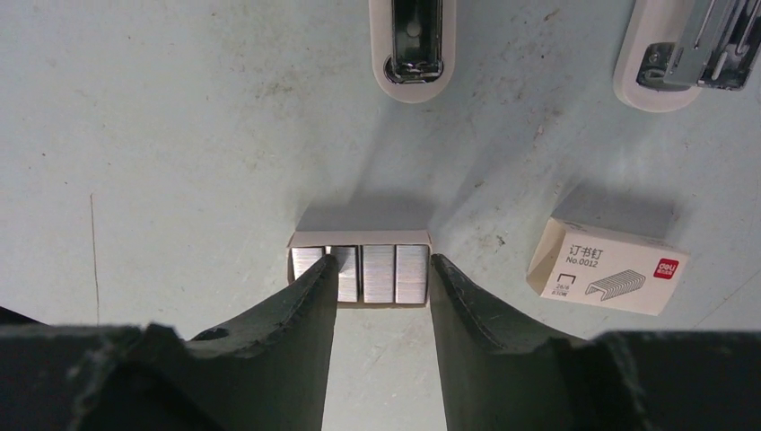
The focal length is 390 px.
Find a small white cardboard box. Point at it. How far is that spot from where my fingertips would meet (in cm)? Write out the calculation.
Where the fingertips would meet: pixel (381, 262), depth ≈ 14.9 cm
Small white cardboard box: pixel (598, 267), depth ≈ 15.0 cm
Ahead = object depth - fingertip depth = 15.0 - 14.9 = 0.1 cm
Right of the fingertips ≈ 8.5 cm
Down from the fingertips ≈ 0.2 cm
Distance = √(ahead² + right² + down²) = √(0.1² + 8.5² + 0.2²) = 8.5 cm
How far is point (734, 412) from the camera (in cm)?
3.0
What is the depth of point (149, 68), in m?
0.131
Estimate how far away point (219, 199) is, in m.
0.152
